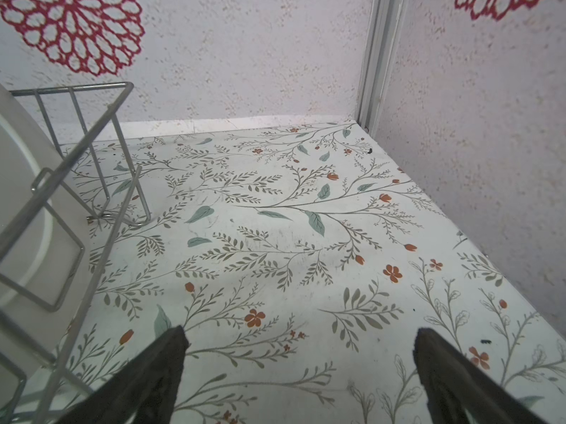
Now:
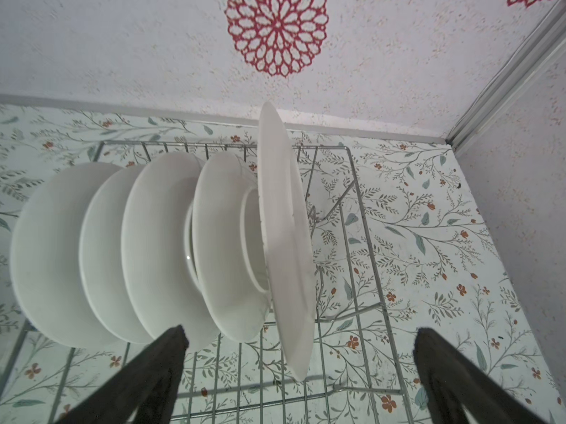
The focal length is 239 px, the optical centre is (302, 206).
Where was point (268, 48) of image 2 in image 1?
[73, 36]
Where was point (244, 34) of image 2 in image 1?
[28, 20]
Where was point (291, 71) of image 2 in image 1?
[119, 65]
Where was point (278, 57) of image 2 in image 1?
[92, 47]
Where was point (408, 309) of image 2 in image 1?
[289, 334]
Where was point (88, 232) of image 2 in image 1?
out of view
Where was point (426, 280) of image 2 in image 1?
[326, 272]
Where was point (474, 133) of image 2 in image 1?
[376, 100]
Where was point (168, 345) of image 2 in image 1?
on the gripper
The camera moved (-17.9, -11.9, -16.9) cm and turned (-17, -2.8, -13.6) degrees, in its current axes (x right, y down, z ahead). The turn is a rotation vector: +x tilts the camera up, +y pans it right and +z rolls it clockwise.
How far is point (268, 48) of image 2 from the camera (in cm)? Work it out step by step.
In image 1: (73, 36)
Lens distortion: small, but non-square pixels can throw off triangulation
Depth by eye ≈ 43.1 cm
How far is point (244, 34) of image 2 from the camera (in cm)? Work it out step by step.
In image 1: (28, 20)
Lens distortion: small, but non-square pixels can throw off triangulation
Depth by eye ≈ 41.1 cm
